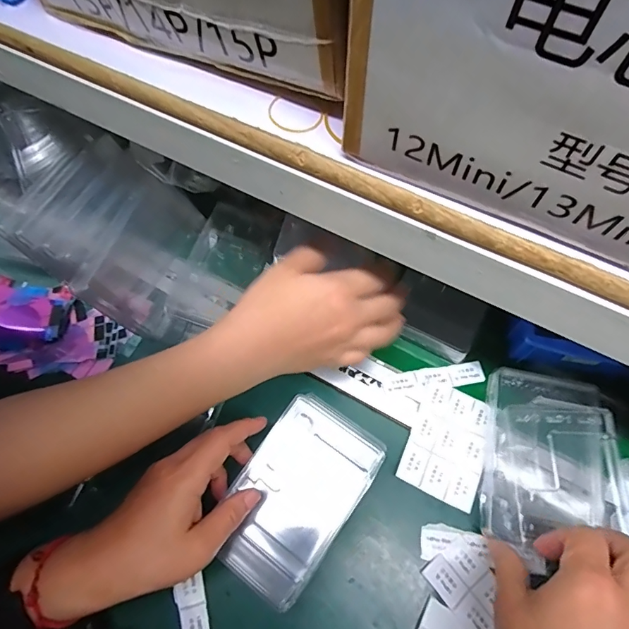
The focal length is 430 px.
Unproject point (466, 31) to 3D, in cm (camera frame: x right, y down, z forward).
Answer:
(4.8, -9.0, 13.8)

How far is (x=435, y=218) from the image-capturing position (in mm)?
213

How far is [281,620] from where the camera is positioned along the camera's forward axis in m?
0.334

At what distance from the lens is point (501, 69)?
143 mm

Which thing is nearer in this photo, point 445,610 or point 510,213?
point 510,213

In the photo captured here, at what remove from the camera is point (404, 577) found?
0.341 m

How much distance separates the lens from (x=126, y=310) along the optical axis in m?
0.431

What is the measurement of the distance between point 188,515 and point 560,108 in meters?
0.301

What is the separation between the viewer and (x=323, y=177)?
23.1cm

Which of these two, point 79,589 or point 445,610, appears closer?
point 79,589

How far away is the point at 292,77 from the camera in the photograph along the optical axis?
217mm

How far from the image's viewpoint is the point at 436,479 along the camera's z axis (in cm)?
36.3

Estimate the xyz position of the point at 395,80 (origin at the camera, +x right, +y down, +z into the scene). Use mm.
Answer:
(31, -89, 166)

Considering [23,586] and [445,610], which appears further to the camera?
[445,610]

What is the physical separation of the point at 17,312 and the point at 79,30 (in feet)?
0.944

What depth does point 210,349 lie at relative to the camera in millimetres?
278

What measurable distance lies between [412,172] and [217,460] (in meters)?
0.231

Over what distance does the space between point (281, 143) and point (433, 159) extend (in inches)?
3.27

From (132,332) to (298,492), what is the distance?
0.726 feet

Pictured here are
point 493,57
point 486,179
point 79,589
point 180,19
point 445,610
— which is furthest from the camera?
point 445,610

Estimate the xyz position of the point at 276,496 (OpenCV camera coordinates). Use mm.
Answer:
(-34, 165, 392)

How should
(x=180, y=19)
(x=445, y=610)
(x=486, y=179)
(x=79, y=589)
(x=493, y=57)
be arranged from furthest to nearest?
1. (x=445, y=610)
2. (x=79, y=589)
3. (x=180, y=19)
4. (x=486, y=179)
5. (x=493, y=57)

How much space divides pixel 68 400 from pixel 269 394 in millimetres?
168
